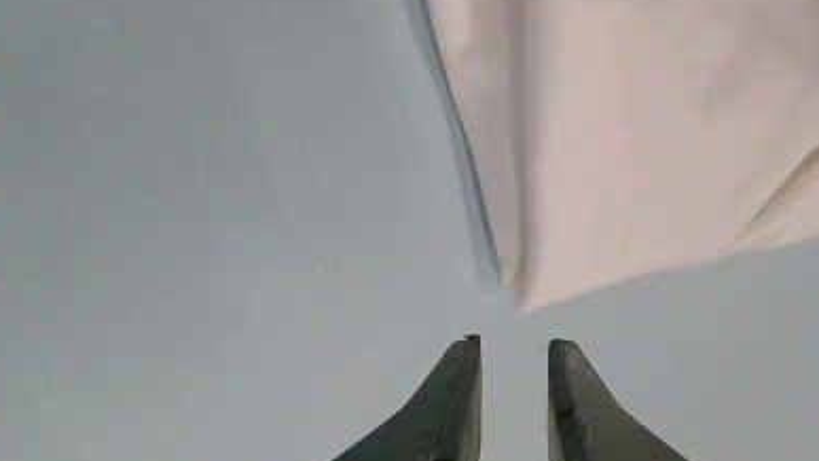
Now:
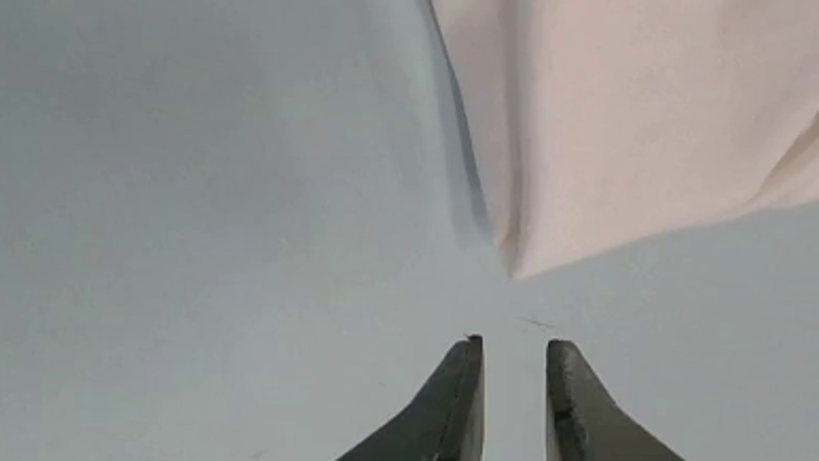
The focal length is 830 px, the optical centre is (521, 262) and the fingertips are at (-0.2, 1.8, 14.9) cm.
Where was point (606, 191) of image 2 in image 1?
[601, 234]
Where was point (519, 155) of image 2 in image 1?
[525, 204]
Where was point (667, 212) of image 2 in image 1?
[657, 253]
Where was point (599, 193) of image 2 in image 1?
[596, 236]
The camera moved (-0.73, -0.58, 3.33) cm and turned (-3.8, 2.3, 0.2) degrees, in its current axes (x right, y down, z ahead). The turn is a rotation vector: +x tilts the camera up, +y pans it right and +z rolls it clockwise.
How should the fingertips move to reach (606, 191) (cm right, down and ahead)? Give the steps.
Same point in image 1: (601, 234)
Lens distortion: small
Corrected for the turn = (601, 234) rotated by (3.8, -2.3, -0.2) degrees = (568, 179)
Shift in x = 568 - 606 = -38 px
Pixels from centre = 568 - 521 = 47 px
Depth = (focal length * move right - pixels from centre * move ahead) / shift = (830 * (-0.73) - 47 * 3.33) / (-38) = (-605.9 - 156.51) / (-38) = -762.41 / (-38) = 20.1 cm
Right of the camera = (x - centre x) * depth / focal length = (606 - 521) * 20.1 / 830 = 2.1 cm
Down from the camera = (y - centre y) * depth / focal length = (191 - 262) * 20.1 / 830 = -1.7 cm
From the fingertips = (right, down, depth) - fingertips = (2.1, -1.7, 20.1) - (-0.2, 1.8, 14.9) = (2.3, -3.5, 5.2) cm
Would closing now pinch that exact spot? no
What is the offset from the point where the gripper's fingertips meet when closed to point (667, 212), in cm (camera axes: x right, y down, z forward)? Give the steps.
Same point in image 1: (657, 253)
Lens distortion: small
Corrected for the turn = (657, 253) rotated by (3.8, -2.3, -0.2) degrees = (623, 198)
Shift in x = 623 - 667 = -44 px
Pixels from centre = 623 - 521 = 102 px
Depth = (focal length * move right - pixels from centre * move ahead) / shift = (830 * (-0.73) - 102 * 3.33) / (-44) = (-605.9 - 339.66) / (-44) = -945.56 / (-44) = 21.5 cm
Right of the camera = (x - centre x) * depth / focal length = (667 - 521) * 21.5 / 830 = 3.8 cm
Down from the camera = (y - centre y) * depth / focal length = (212 - 262) * 21.5 / 830 = -1.3 cm
From the fingertips = (right, down, depth) - fingertips = (3.8, -1.3, 21.5) - (-0.2, 1.8, 14.9) = (4.0, -3.1, 6.6) cm
Would closing now pinch that exact spot? no
